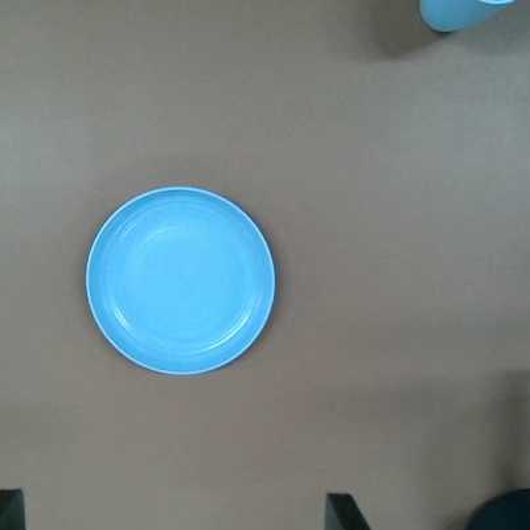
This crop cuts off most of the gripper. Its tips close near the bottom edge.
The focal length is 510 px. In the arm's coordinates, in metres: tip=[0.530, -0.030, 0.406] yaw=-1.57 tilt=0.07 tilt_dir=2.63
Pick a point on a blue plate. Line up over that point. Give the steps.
Blue plate: at (179, 265)
Where the gripper would land: (212, 308)
Error right in the image: about -0.035 m
Error up in the image: about 0.048 m
Image right, in the arm's axes = (cos(yaw), sin(yaw)) = (cos(-1.57), sin(-1.57)) = (0.001, -1.000)
Image up, in the arm's axes = (-sin(yaw), cos(yaw)) = (1.000, 0.001)
Move = error right * image right + error up * image up = -0.035 * (0.001, -1.000) + 0.048 * (1.000, 0.001) = (0.048, 0.035) m
Goal = tip + move = (0.530, -0.030) + (0.048, 0.035) = (0.578, 0.005) m
Distance to move = sqrt(0.048^2 + 0.035^2) = 0.059 m
Already lined up (within 0.02 m)? 0.059 >= 0.02, so no
